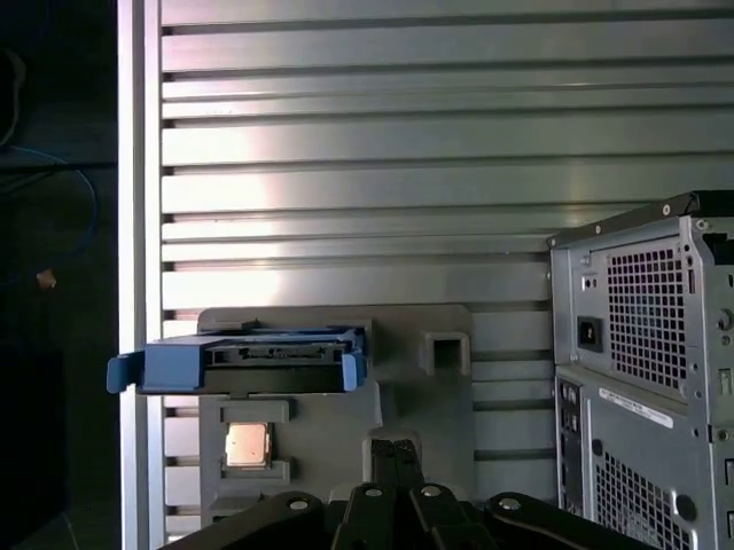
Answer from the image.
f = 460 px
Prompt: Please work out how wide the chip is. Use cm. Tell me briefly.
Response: Around 3.4 cm, I'd say.

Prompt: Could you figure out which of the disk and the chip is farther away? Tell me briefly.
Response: Farther: the chip

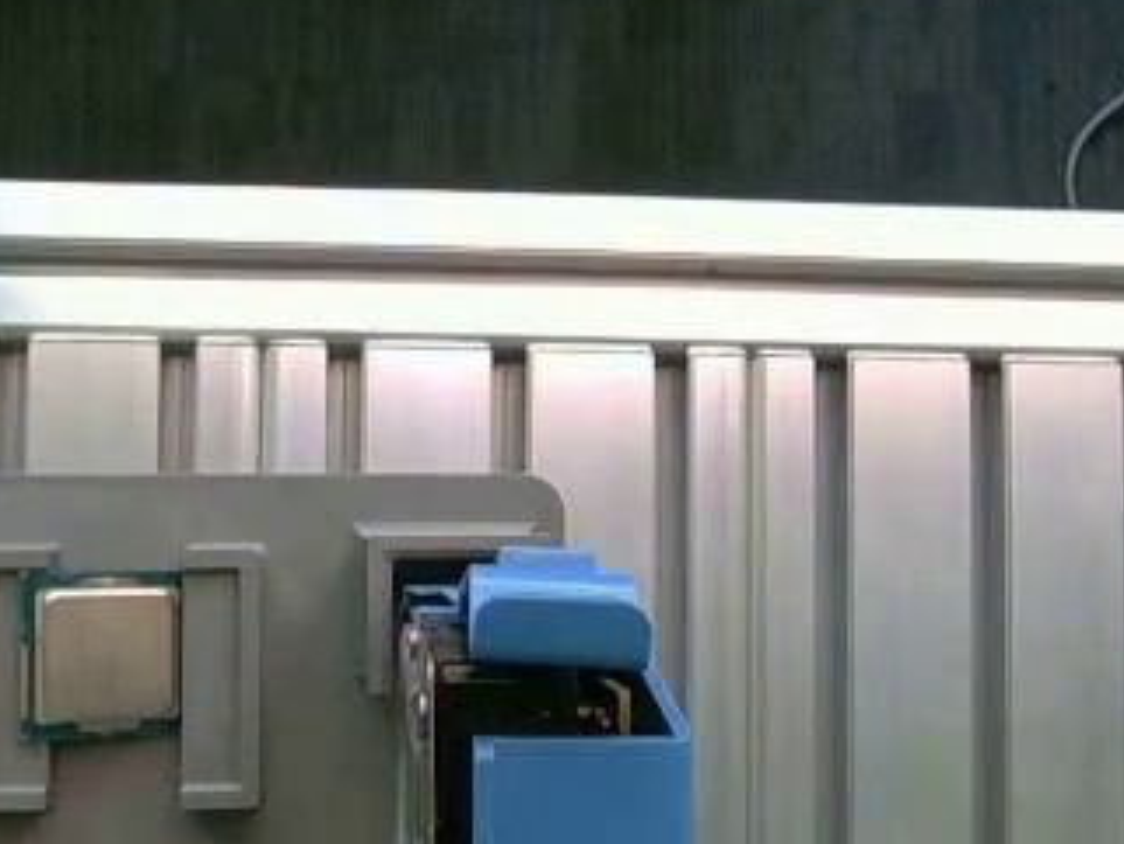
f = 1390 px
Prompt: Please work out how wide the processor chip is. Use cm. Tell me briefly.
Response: Around 3.1 cm, I'd say.

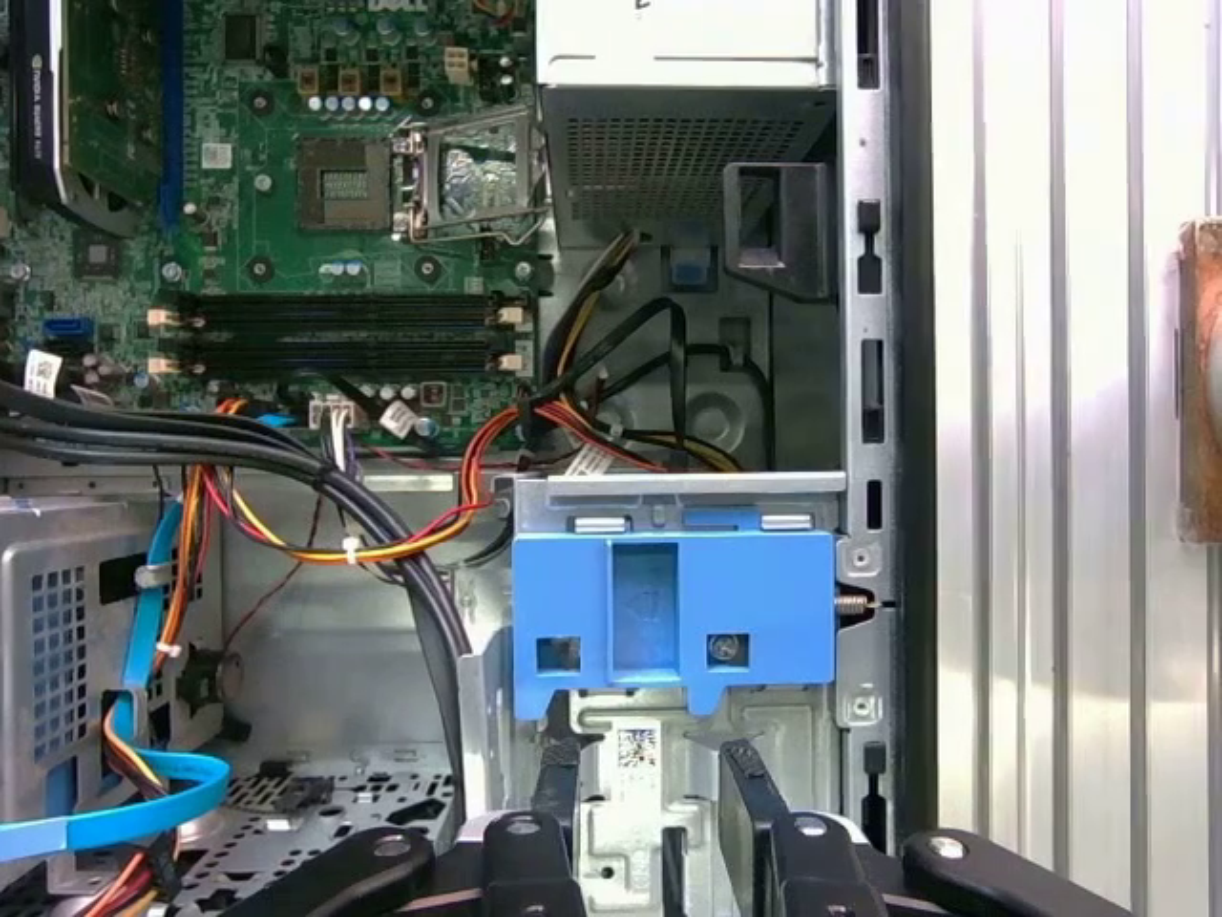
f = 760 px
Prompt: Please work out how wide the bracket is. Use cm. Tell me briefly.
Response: Around 5.3 cm, I'd say.

